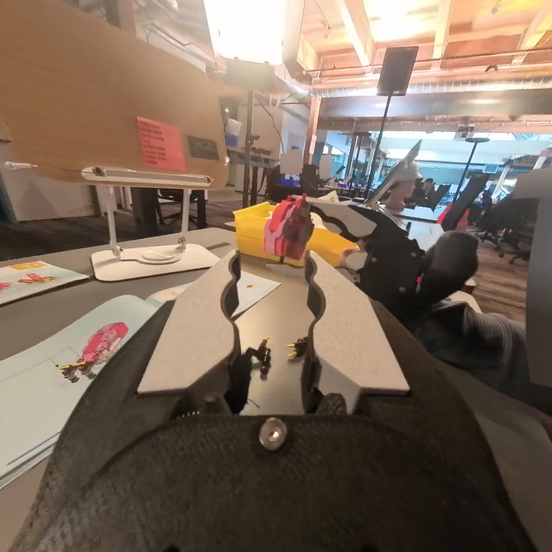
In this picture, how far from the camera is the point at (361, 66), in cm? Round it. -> 458cm.
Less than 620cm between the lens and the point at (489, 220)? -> Yep.
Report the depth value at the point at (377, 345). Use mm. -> 75mm.
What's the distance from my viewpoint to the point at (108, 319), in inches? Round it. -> 10in.
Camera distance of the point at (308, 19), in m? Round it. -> 4.00m.
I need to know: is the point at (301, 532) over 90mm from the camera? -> Nope.
